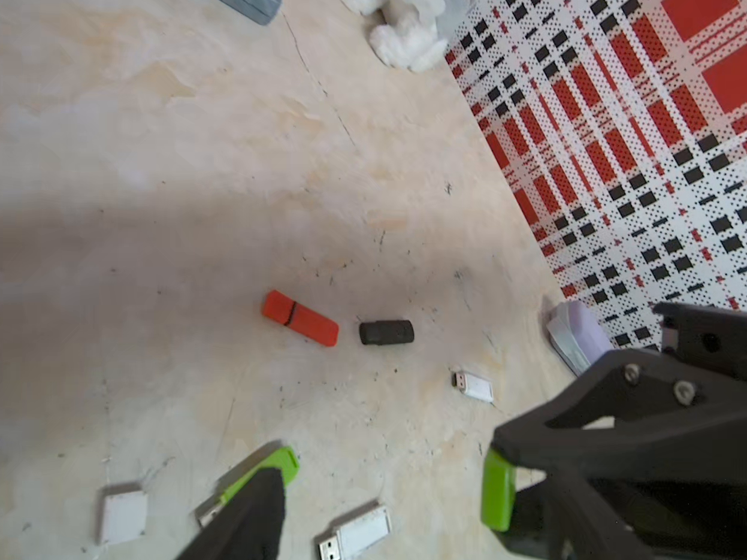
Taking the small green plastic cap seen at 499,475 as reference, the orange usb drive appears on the left side in the photo.
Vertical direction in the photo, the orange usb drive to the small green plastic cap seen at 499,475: down.
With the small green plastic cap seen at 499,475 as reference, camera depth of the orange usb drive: farther.
